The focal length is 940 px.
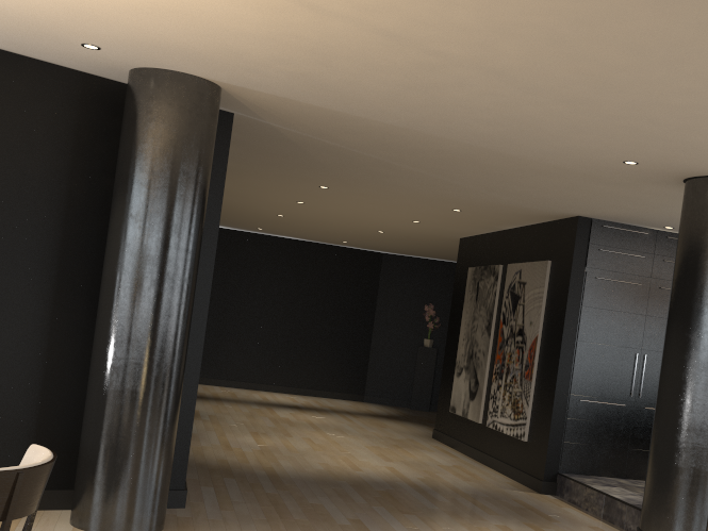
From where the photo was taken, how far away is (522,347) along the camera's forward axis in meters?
9.86

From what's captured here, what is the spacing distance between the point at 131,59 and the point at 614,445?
595 cm

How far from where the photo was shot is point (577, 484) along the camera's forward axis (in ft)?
27.8

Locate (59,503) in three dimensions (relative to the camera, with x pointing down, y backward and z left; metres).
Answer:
(1.50, -5.98, 1.85)

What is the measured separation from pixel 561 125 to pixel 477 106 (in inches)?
21.1

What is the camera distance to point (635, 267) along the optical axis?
913cm

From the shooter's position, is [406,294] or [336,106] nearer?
[336,106]

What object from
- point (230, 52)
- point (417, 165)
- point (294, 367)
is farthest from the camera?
point (294, 367)

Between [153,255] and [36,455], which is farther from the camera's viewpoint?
[153,255]

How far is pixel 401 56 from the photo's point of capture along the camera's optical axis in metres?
4.67

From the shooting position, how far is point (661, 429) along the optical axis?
635 cm

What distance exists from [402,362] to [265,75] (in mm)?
11891

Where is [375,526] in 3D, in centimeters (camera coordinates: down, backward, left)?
(185, -657, -15)

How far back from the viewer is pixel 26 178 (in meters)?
5.88

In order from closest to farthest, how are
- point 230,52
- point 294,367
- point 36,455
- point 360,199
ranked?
point 36,455, point 230,52, point 360,199, point 294,367

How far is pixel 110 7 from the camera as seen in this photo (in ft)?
15.2

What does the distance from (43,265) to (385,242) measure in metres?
9.31

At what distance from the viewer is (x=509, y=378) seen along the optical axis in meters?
10.1

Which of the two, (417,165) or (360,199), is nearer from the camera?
(417,165)

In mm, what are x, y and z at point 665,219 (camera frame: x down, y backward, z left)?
(-427, -8534, -2877)

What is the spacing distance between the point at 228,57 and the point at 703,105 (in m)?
2.50

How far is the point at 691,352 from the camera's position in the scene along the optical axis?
6.23 m

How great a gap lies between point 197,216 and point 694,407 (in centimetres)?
349
